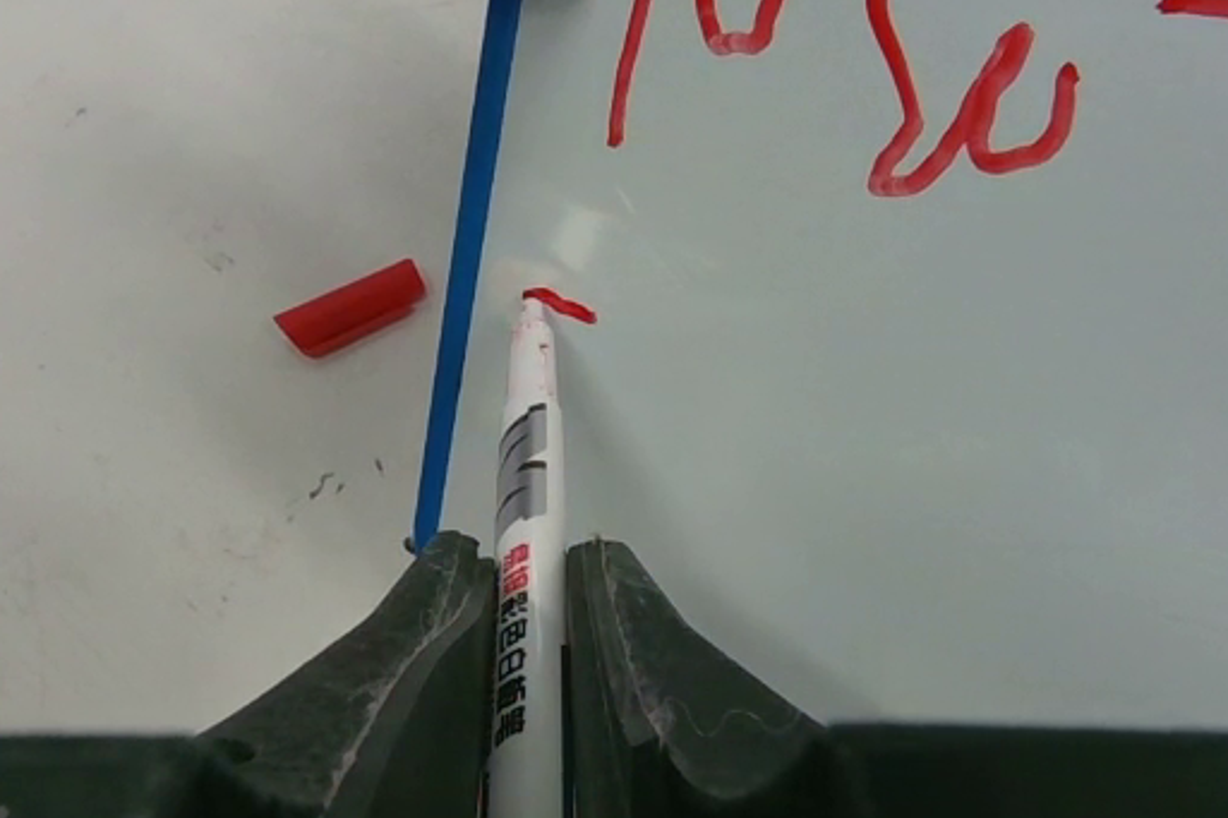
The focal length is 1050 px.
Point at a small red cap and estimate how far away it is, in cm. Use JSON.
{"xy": [358, 310], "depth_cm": 29.4}
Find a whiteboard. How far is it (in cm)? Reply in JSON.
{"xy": [1034, 468], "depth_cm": 16.5}
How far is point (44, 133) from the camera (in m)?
0.351
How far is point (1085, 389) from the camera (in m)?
0.157
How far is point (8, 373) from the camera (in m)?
0.311
